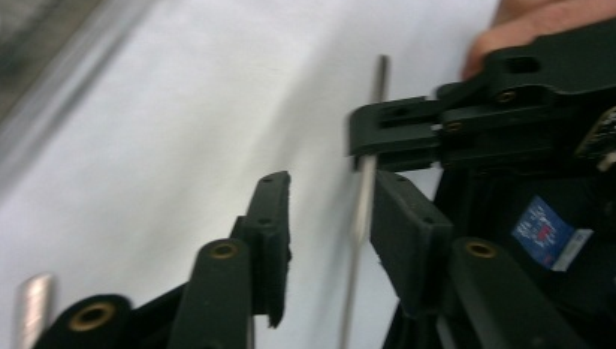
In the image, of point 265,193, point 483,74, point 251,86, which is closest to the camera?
point 265,193

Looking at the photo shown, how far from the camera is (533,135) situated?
0.469 ft

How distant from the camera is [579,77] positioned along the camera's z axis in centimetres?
10.8

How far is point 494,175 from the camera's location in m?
0.17

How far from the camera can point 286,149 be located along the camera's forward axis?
21.5 cm

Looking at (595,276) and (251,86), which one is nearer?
(251,86)

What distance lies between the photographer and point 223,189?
0.649 ft

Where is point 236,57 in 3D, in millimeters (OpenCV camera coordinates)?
(-48, -79, 219)

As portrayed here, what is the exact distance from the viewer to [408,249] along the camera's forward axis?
0.08 meters

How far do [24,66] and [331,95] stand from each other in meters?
0.18

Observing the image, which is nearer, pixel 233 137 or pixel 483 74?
pixel 483 74

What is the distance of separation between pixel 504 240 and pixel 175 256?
0.25 meters

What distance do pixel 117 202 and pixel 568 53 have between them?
21.5cm

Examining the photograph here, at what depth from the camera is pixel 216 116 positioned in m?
0.21

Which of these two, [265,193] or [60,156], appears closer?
[265,193]

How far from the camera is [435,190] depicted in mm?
245

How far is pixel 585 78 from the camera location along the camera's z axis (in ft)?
0.35

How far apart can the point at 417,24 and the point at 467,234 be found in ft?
0.59

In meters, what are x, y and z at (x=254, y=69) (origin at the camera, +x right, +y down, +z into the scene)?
(-0.036, -0.071, 0.221)

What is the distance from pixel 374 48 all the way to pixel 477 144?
136 millimetres

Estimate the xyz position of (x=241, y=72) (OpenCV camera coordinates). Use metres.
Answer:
(-0.045, -0.068, 0.218)

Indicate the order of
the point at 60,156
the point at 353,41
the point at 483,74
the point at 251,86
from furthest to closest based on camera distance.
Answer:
the point at 353,41 → the point at 251,86 → the point at 60,156 → the point at 483,74

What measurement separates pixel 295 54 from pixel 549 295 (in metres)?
0.27
